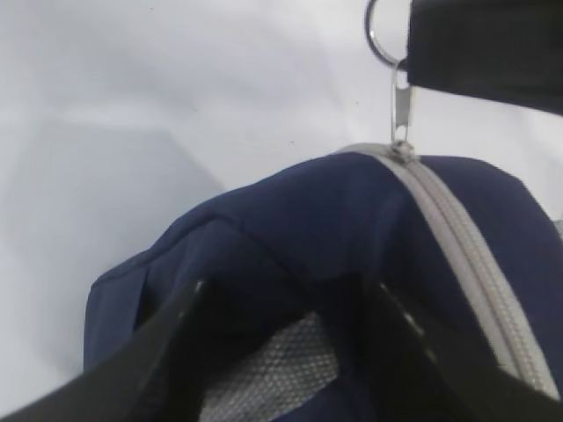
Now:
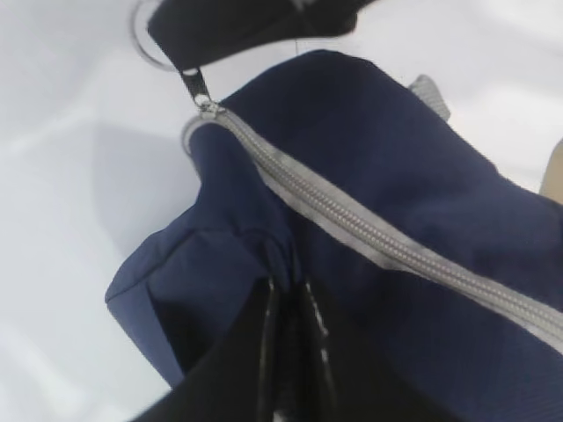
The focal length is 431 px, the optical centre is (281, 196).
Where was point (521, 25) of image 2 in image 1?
[511, 127]
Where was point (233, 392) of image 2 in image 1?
on the gripper
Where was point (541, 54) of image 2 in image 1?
[523, 162]
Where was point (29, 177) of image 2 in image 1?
out of view
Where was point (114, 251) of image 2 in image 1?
[11, 243]
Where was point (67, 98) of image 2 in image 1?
[13, 38]
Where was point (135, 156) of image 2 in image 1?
[76, 133]
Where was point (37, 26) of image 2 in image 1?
out of view
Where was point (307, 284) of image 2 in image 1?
on the gripper
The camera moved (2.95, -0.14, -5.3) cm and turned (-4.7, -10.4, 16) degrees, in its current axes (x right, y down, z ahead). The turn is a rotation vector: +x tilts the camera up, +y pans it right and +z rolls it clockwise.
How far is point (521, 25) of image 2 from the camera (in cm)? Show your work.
Same point in image 1: (511, 127)
Lens distortion: small
With the camera's turn undone = (511, 127) rotated by (4.7, 10.4, -16) degrees = (591, -3)
Disparity in x = 591 − 521 = 70 px
Pixels from centre = 591 − 281 = 310 px
Depth = (focal length × move right − pixels from centre × move ahead) / disparity = (431 × 2.95 − 310 × (-5.3)) / 70 = (1271.45 − (-1643)) / 70 = 2914.45 / 70 = 41.6 cm
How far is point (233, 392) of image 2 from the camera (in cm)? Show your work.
Same point in image 1: it moves with the camera, so can't triangulate
Depth by eye ≈ 6.8 cm
